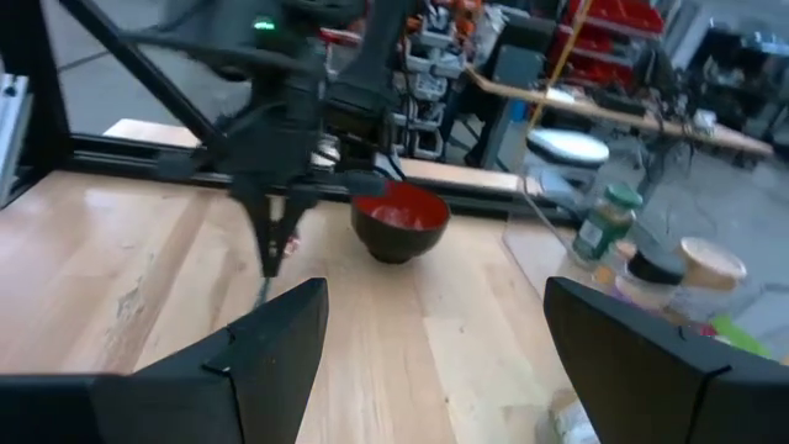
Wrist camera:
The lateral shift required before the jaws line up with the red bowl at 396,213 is 1.2 centimetres to the left.
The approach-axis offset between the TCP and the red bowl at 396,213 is 36.8 centimetres.
